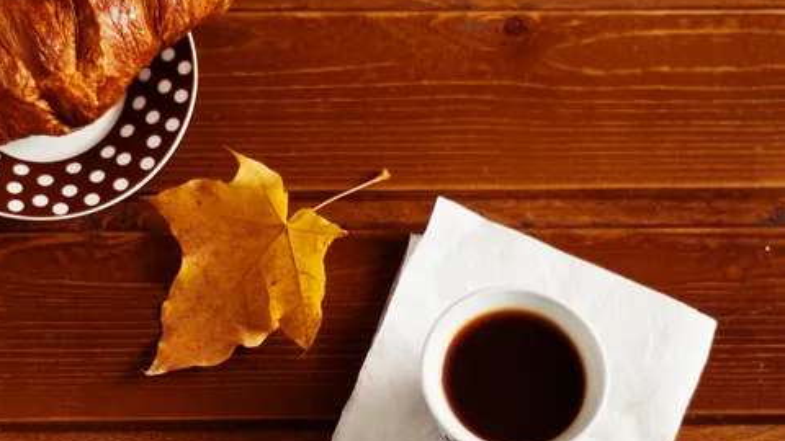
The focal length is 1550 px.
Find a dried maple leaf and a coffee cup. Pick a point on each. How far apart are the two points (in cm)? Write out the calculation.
Dried maple leaf: pixel (241, 267), depth ≈ 71.4 cm
Coffee cup: pixel (511, 386), depth ≈ 66.2 cm
Gap in the image plane ≈ 12.8 cm
Depth gap = 71.4 − 66.2 = 5.2 cm
Total distance = √(gap in the image plane² + depth gap²) = √(12.8² + 5.2²) = 13.8 cm
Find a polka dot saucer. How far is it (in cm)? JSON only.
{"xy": [69, 155], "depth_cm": 72.3}
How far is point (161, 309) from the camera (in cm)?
72.6
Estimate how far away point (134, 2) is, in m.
0.689
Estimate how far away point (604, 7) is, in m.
0.760
